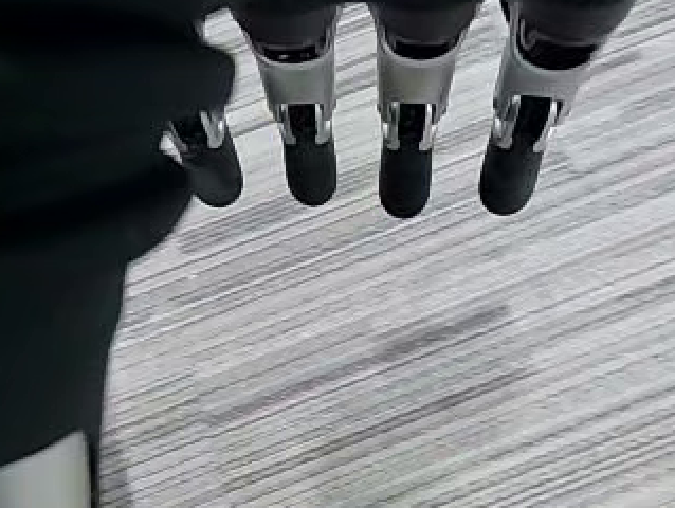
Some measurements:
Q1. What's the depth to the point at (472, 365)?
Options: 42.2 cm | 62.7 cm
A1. 62.7 cm

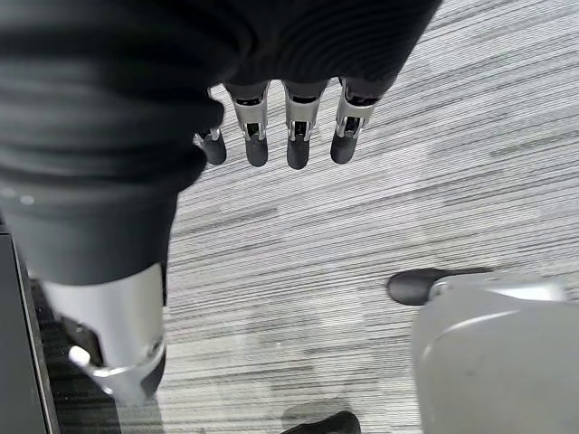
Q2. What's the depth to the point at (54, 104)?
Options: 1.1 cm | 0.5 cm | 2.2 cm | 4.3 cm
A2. 4.3 cm

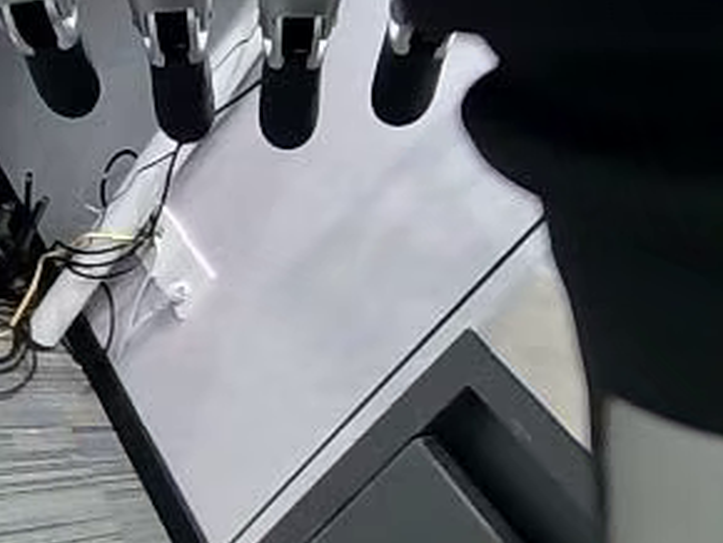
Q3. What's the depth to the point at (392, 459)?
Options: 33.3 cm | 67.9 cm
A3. 33.3 cm

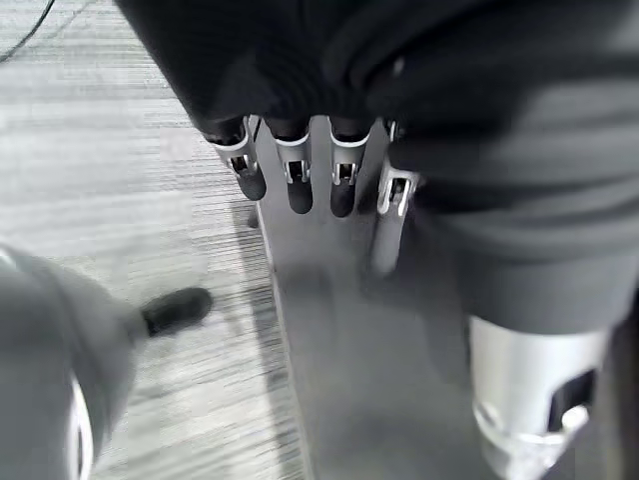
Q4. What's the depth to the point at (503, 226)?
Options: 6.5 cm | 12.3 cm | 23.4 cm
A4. 6.5 cm

